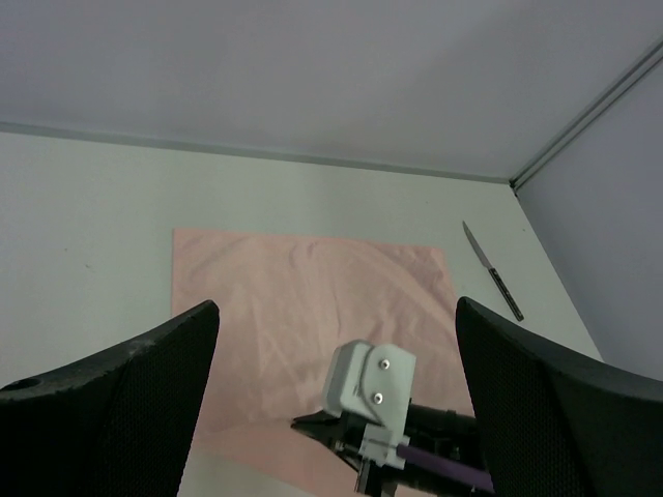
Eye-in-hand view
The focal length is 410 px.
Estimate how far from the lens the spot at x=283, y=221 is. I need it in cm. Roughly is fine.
69 centimetres

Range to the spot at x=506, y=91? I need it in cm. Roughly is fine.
79 centimetres

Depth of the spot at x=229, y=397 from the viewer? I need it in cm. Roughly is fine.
51 centimetres

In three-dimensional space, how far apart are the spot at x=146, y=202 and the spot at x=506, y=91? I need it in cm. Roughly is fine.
69 centimetres

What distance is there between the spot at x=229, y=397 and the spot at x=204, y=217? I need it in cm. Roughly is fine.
28 centimetres

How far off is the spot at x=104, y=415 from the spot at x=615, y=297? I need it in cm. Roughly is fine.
101 centimetres

